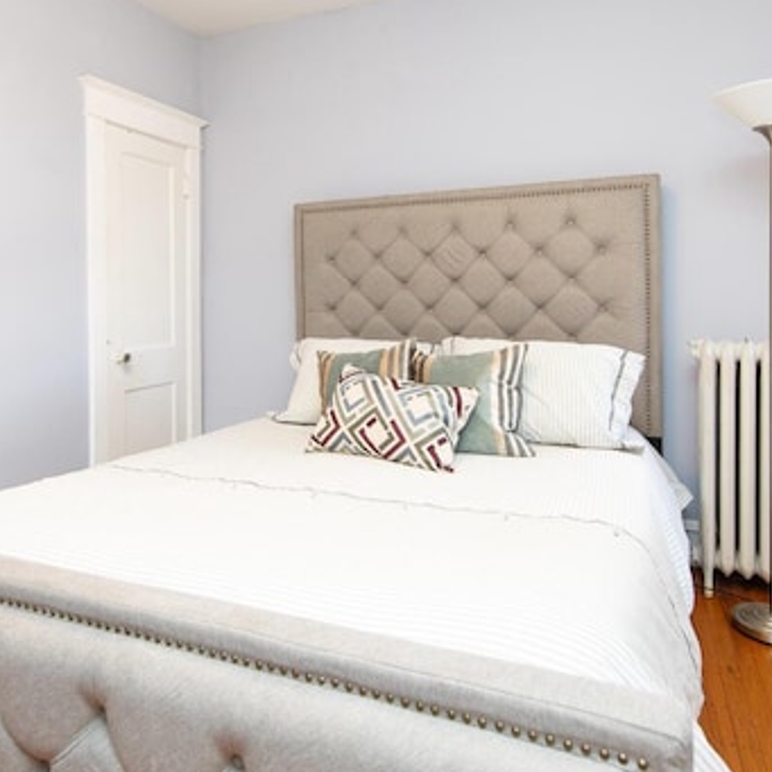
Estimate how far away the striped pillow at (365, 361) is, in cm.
252.1
